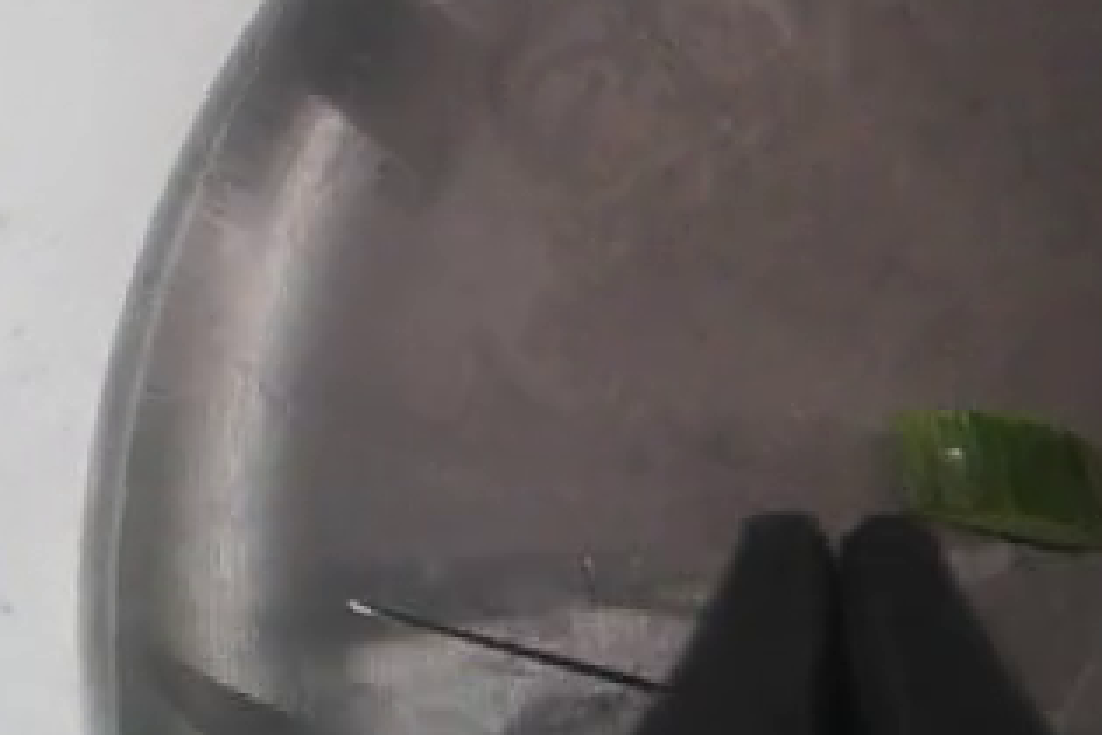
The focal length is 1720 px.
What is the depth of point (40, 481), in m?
0.214
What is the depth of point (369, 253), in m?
0.221
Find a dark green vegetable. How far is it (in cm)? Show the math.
Position in the image: (1002, 474)
Endpoints: (997, 533), (1021, 416)
Apparent size = √((1021 - 997)² + (533 - 416)²) = 119 px
Actual size ≈ 1.4 cm
Distance from the camera = focal length · actual size / apparent size = 1720 · 1.4 / 119 = 20.2 cm
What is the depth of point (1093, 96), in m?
0.237
